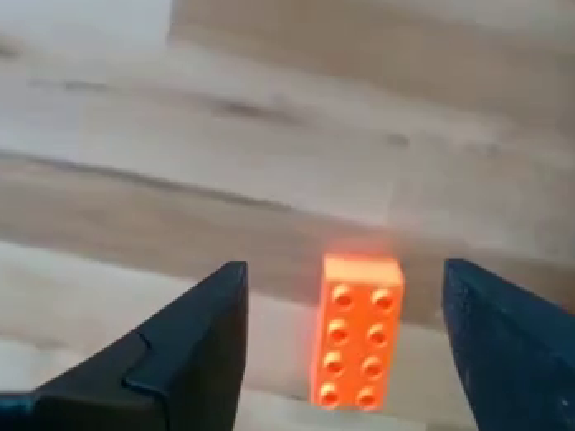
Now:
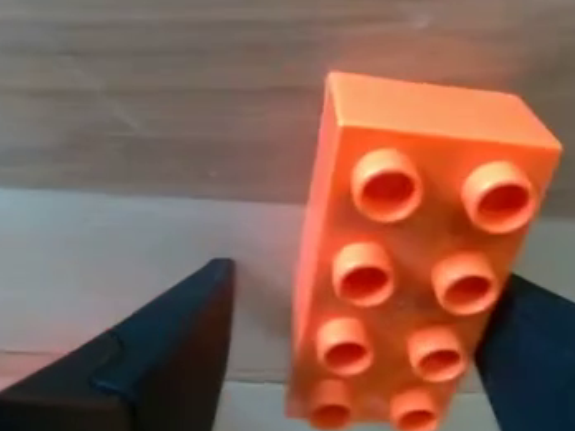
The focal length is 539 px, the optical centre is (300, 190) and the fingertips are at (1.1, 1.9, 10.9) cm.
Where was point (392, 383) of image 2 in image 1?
[354, 382]
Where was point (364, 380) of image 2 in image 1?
[342, 380]
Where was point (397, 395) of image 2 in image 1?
[357, 388]
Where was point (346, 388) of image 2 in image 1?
[335, 384]
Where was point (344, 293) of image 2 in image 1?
[331, 340]
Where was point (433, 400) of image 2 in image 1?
[373, 391]
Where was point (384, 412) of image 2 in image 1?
[352, 396]
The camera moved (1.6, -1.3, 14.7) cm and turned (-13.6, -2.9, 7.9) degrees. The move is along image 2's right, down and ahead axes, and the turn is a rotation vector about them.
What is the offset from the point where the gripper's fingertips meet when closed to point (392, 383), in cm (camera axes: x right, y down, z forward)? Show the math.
Match in image 1: (354, 382)
Lens distortion: small
Corrected for the turn = (354, 382) rotated by (13.6, 2.9, -7.9) degrees = (394, 237)
Parallax in y = 237 - 383 = -146 px
Pixels from centre = 237 - 190 = 47 px
Depth = (focal length · move down - pixels from centre · move ahead) / parallax = (539 · (-1.3) - 47 · 14.7) / (-146) = (-700.7 - 690.9) / (-146) = -1391.6 / (-146) = 9.5 cm
Right of the camera = (x - centre x) · depth / focal length = (392 - 300) · 9.5 / 539 = 1.6 cm
Down from the camera = (y - centre y) · depth / focal length = (383 - 190) · 9.5 / 539 = 3.4 cm
From the fingertips = (right, down, depth) - fingertips = (1.6, 3.4, 9.5) - (1.1, 1.9, 10.9) = (0.5, 1.5, -1.4) cm
Between the fingers? yes
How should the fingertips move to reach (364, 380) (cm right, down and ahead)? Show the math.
Match in image 1: (342, 380)
Lens distortion: small
Corrected for the turn = (342, 380) rotated by (13.6, 2.9, -7.9) degrees = (383, 237)
Parallax in y = 237 - 380 = -143 px
Pixels from centre = 237 - 190 = 47 px
Depth = (focal length · move down - pixels from centre · move ahead) / parallax = (539 · (-1.3) - 47 · 14.7) / (-143) = (-700.7 - 690.9) / (-143) = -1391.6 / (-143) = 9.7 cm
Right of the camera = (x - centre x) · depth / focal length = (364 - 300) · 9.7 / 539 = 1.2 cm
Down from the camera = (y - centre y) · depth / focal length = (380 - 190) · 9.7 / 539 = 3.4 cm
From the fingertips = (right, down, depth) - fingertips = (1.2, 3.4, 9.7) - (1.1, 1.9, 10.9) = (0.1, 1.5, -1.2) cm
Between the fingers? maybe
